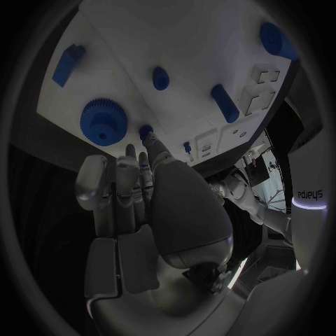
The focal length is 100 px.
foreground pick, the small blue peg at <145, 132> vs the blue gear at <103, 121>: The blue gear.
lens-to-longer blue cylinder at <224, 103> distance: 0.08 m.
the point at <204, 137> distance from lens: 0.19 m.
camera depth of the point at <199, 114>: 0.12 m.
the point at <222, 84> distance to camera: 0.09 m.
